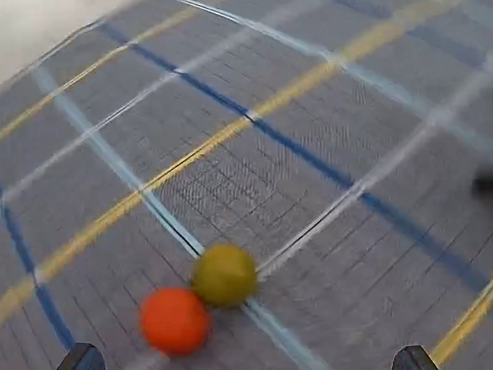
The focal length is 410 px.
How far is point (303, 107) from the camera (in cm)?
32.3
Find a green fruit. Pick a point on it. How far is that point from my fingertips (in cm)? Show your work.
Where the fingertips would meet: pixel (245, 342), depth ≈ 13.1 cm
Green fruit: pixel (222, 275), depth ≈ 22.1 cm
Forward = object depth - fingertip depth = 22.1 - 13.1 = 9.0 cm
Right of the fingertips ≈ -1.2 cm
Down from the fingertips ≈ -1.3 cm
Straight-line distance = sqrt(forward^2 + right^2 + down^2) = sqrt(9.0^2 + (-1.2)^2 + (-1.3)^2) = 9.2 cm
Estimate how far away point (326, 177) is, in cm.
28.1
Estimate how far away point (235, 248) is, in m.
0.232
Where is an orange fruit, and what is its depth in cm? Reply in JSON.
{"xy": [173, 319], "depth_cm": 21.3}
